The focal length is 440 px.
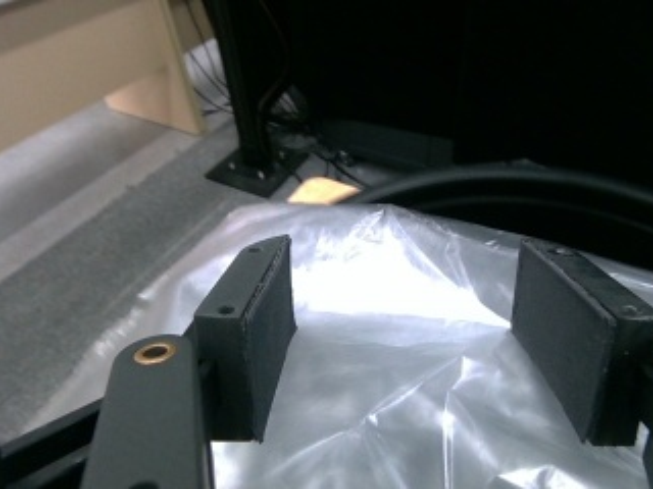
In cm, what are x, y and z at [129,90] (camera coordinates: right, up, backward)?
(-88.9, 70.1, -208.8)

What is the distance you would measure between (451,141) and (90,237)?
4.146 ft

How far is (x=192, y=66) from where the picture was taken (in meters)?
1.965

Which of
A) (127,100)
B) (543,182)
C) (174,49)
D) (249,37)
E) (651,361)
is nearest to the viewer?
(651,361)

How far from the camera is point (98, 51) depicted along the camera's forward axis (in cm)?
156.6

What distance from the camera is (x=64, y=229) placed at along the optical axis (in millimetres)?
1642

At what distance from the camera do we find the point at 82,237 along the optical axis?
1604 mm

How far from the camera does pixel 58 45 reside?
1449 millimetres

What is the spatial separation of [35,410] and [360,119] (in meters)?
1.270

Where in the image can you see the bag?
(392, 286)

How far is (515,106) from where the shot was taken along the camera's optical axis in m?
1.152

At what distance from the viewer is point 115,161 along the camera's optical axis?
1922mm

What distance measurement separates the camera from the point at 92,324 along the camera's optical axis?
4.372 feet

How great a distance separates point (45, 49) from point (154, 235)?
642mm

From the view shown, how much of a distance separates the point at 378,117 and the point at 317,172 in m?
0.338

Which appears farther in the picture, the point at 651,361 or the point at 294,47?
the point at 294,47

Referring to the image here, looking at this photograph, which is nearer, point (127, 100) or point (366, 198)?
point (366, 198)

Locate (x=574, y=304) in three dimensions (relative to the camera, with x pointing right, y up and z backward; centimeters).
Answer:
(4.4, -1.1, -7.5)
